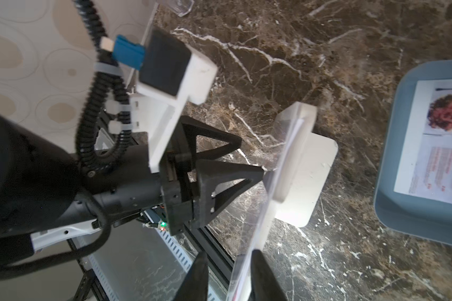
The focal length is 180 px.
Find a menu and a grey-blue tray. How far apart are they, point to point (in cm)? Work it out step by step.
Menu: at (433, 160), depth ≈ 22.9 cm
Grey-blue tray: at (431, 217), depth ≈ 23.4 cm
Offset across the image ≈ 7.1 cm
Depth offset = 23.4 − 22.9 = 0.5 cm
Straight-line distance = √(offset across the image² + depth offset²) = √(7.1² + 0.5²) = 7.1 cm
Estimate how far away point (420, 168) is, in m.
0.235
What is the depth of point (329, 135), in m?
0.281
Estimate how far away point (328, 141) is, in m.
0.276
